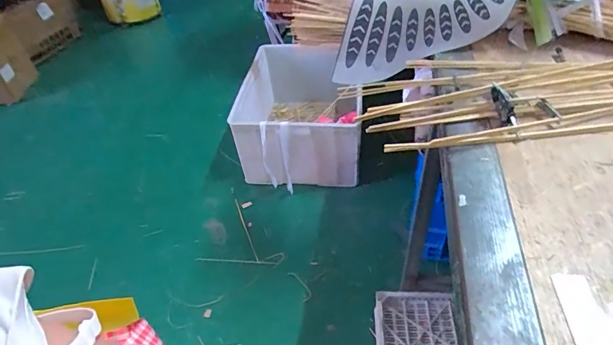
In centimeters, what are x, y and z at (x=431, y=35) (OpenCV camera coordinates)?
(20.5, -22.4, 63.8)

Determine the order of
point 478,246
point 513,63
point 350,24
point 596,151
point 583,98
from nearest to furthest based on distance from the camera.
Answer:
point 478,246
point 596,151
point 583,98
point 513,63
point 350,24

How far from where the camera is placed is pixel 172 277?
1.137 meters

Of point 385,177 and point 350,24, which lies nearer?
point 350,24

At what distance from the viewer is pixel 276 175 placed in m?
1.339

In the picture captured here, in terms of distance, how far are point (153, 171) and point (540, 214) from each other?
1617 mm

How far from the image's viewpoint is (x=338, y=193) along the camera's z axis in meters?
1.359

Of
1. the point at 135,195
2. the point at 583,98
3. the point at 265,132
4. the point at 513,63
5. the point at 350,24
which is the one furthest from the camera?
the point at 135,195

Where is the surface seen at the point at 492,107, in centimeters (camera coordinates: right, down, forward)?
(24.2, -8.4, 50.6)

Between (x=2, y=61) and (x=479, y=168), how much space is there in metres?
1.902

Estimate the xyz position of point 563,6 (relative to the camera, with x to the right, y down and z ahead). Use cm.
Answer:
(40.1, -25.9, 60.1)

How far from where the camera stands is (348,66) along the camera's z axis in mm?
678

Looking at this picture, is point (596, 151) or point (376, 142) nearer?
point (596, 151)

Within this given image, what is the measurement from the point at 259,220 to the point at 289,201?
0.121 m

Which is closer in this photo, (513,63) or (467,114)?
(467,114)

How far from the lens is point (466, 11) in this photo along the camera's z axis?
0.604m

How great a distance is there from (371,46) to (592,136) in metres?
0.349

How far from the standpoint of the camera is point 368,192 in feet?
4.426

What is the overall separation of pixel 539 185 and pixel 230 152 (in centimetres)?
111.5

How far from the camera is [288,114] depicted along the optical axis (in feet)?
5.464

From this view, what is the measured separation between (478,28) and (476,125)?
0.689ft

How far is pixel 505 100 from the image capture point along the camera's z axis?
48.0cm

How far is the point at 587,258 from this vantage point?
357 mm
